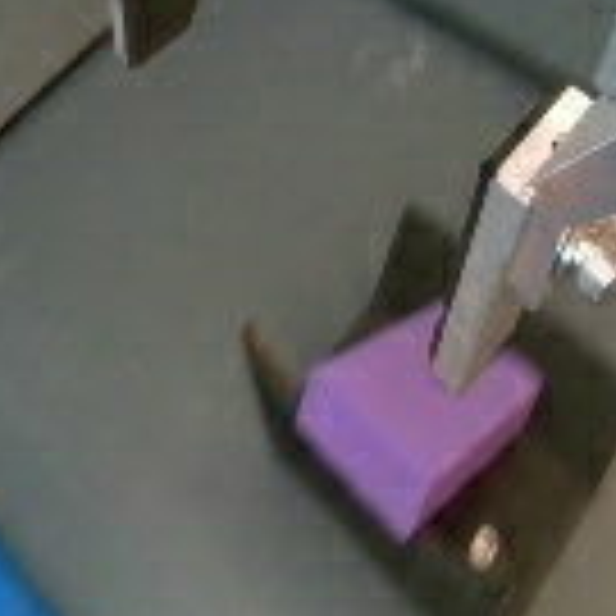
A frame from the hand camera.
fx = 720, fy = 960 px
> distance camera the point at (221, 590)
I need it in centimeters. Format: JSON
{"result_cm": 31.3}
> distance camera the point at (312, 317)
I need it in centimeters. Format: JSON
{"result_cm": 36.9}
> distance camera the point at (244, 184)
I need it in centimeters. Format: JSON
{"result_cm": 41.3}
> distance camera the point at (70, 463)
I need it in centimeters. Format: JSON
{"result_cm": 34.6}
